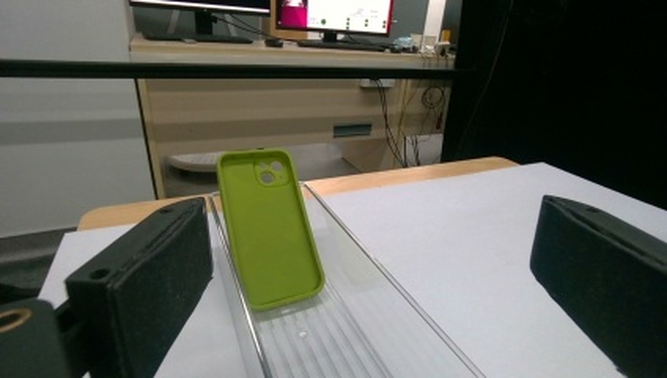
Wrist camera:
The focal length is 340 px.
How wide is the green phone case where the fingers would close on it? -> ~7.3 cm
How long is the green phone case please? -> ~15.0 cm
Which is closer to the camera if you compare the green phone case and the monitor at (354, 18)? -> The green phone case
